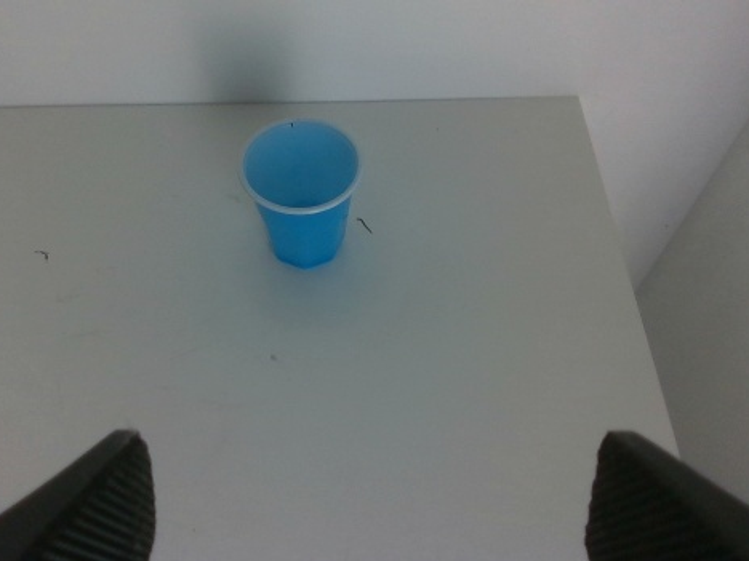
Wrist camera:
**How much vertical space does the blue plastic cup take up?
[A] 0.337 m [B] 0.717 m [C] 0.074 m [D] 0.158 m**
C

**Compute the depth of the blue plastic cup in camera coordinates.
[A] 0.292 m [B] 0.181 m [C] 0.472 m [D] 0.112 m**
C

